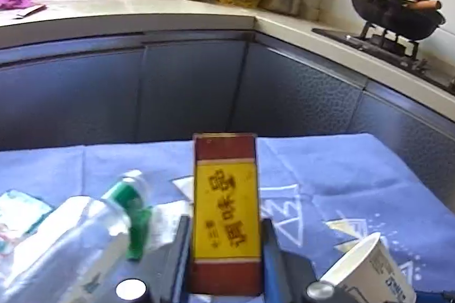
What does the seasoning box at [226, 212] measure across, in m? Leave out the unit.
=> 0.024
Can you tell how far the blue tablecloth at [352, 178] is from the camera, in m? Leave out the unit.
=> 0.437
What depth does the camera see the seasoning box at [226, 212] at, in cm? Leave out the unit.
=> 11.3
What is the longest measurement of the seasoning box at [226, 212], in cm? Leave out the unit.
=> 5.9
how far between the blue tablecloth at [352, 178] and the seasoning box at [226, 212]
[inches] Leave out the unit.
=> 14.6
